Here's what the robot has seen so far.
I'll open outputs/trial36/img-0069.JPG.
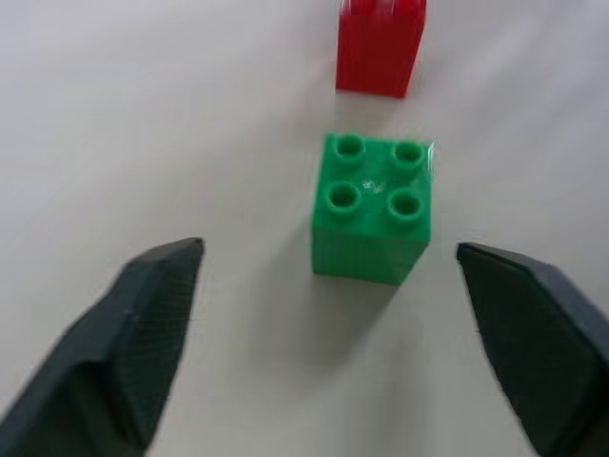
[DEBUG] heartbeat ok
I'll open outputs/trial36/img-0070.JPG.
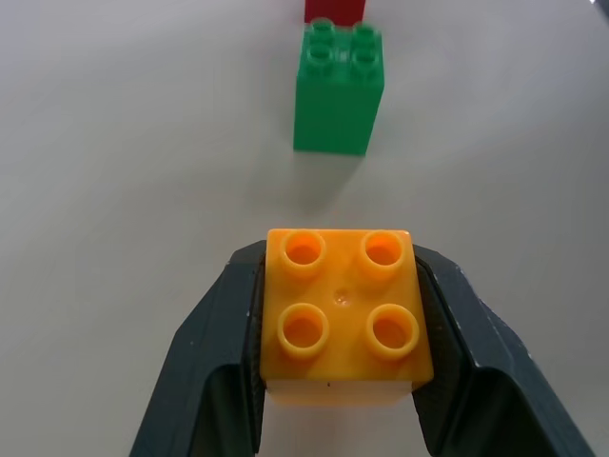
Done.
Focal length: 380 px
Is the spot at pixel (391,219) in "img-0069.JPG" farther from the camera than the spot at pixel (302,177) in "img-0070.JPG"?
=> No.
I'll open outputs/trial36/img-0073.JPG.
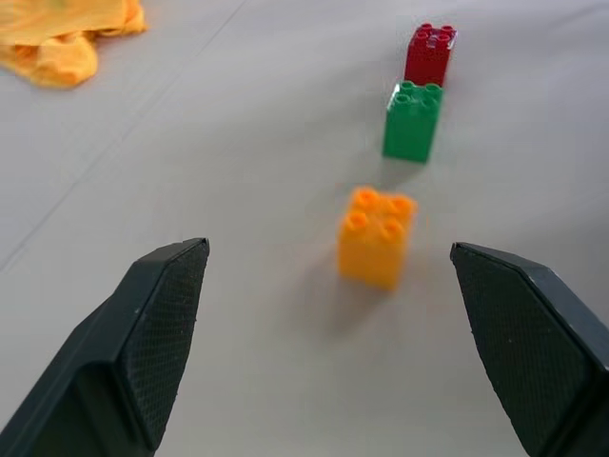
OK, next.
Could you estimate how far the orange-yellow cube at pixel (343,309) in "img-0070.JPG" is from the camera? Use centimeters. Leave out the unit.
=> 7.6
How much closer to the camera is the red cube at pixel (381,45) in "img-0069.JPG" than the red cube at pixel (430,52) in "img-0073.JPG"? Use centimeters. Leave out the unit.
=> 10.4
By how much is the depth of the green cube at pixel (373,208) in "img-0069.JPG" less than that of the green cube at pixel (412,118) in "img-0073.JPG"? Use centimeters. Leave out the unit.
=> 11.6
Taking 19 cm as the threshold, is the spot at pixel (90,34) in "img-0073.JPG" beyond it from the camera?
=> Yes.
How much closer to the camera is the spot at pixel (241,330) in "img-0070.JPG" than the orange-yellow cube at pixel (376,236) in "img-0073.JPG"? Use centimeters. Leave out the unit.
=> 10.5
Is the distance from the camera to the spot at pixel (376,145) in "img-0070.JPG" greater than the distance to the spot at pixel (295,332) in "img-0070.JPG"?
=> Yes.
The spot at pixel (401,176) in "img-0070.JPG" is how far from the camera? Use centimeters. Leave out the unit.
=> 15.2
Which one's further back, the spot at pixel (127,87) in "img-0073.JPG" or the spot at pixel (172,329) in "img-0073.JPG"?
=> spot at pixel (127,87) in "img-0073.JPG"
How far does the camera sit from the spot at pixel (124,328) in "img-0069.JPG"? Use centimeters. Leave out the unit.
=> 6.1
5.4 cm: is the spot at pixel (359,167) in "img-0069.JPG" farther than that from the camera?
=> Yes.
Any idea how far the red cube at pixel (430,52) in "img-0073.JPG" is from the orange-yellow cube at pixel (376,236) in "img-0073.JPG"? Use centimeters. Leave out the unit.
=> 16.4
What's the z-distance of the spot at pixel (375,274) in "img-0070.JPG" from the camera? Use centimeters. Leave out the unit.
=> 7.8
